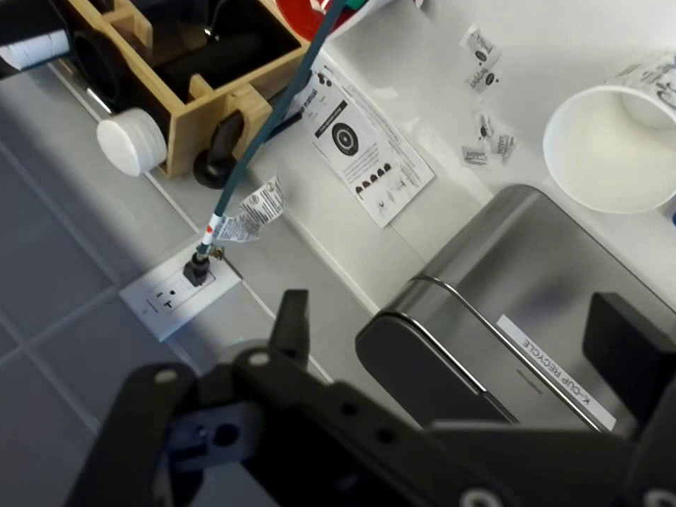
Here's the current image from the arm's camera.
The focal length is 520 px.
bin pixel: (549, 260)
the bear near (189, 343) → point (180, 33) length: bear not found
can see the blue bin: no
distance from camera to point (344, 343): 64cm
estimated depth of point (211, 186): 61cm
